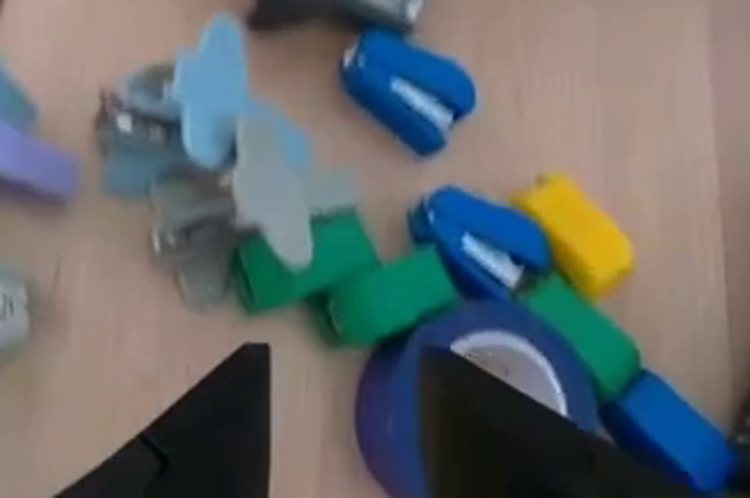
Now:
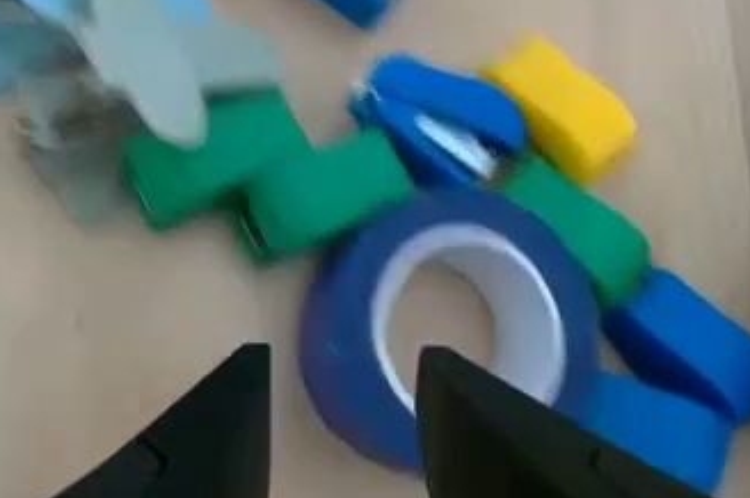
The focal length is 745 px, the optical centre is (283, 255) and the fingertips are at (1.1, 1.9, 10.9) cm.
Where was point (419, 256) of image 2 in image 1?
[460, 355]
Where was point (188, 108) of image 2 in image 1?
[303, 239]
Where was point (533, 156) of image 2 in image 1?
[553, 273]
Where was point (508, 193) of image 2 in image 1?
[531, 304]
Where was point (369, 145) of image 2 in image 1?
[424, 259]
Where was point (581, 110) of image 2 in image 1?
[591, 238]
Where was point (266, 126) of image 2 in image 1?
[347, 242]
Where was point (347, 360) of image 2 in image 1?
[396, 432]
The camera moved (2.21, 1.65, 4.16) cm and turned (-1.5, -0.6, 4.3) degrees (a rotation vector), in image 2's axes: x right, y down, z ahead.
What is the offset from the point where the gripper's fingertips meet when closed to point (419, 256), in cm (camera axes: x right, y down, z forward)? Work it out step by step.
Match in image 1: (460, 355)
Lens distortion: small
Corrected for the turn = (460, 355) rotated by (1.5, 0.6, -4.3) degrees = (474, 322)
Shift in y = 322 - 256 = 66 px
Pixels from centre = 322 - 255 = 67 px
Depth = (focal length × move down - pixels from centre × move ahead) / shift = (745 × 1.65 - 67 × 4.16) / 66 = (1229.25 - 278.72) / 66 = 950.53 / 66 = 14.4 cm
Right of the camera = (x - centre x) × depth / focal length = (419 - 283) × 14.4 / 745 = 2.6 cm
Down from the camera = (y - centre y) × depth / focal length = (256 - 255) × 14.4 / 745 = 0.0 cm
Offset = (right, down, depth) - fingertips = (2.6, 0.0, 14.4) - (1.1, 1.9, 10.9) = (1.5, -1.9, 3.5) cm
Would the fingertips close on that exact spot? no
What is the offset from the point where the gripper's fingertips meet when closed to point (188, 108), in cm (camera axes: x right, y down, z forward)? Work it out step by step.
Match in image 1: (303, 239)
Lens distortion: small
Corrected for the turn = (303, 239) rotated by (1.5, 0.6, -4.3) degrees = (309, 218)
Shift in x = 309 - 188 = 121 px
Pixels from centre = 309 - 283 = 26 px
Depth = (focal length × move right - pixels from centre × move ahead) / shift = (745 × 2.21 - 26 × 4.16) / 121 = (1646.45 - 108.16) / 121 = 1538.29 / 121 = 12.7 cm
Right of the camera = (x - centre x) × depth / focal length = (188 - 283) × 12.7 / 745 = -1.6 cm
Down from the camera = (y - centre y) × depth / focal length = (108 - 255) × 12.7 / 745 = -2.5 cm
Offset = (right, down, depth) - fingertips = (-1.6, -2.5, 12.7) - (1.1, 1.9, 10.9) = (-2.7, -4.4, 1.8) cm
Would the fingertips close on that exact spot? no
